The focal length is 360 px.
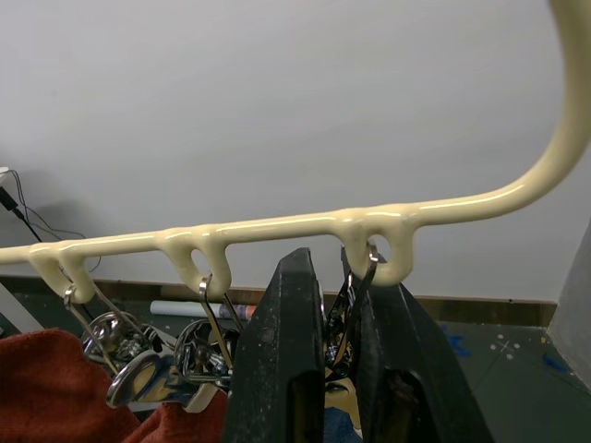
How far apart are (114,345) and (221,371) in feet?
0.105

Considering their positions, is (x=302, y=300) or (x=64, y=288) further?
(x=64, y=288)

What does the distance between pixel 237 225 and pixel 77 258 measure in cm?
4.6

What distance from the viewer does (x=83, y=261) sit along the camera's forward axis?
94mm

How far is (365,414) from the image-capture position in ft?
0.231

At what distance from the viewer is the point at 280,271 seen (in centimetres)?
8.1

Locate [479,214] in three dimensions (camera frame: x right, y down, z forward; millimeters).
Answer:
(33, -1, 66)

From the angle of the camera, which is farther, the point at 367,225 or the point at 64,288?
the point at 64,288

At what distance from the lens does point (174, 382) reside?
99mm

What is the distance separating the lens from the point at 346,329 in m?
0.078

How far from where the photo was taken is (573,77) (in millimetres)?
61

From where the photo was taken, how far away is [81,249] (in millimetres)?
90

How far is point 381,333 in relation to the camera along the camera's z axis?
0.065 m

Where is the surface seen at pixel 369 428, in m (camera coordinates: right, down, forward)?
(0.014, 0.040, 0.069)

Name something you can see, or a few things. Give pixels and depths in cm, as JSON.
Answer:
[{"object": "clip", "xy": [365, 287], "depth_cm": 7.4}]

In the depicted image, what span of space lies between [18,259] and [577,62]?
13.6 centimetres

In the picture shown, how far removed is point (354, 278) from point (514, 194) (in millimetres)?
36

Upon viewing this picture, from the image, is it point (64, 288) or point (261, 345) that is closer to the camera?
point (261, 345)
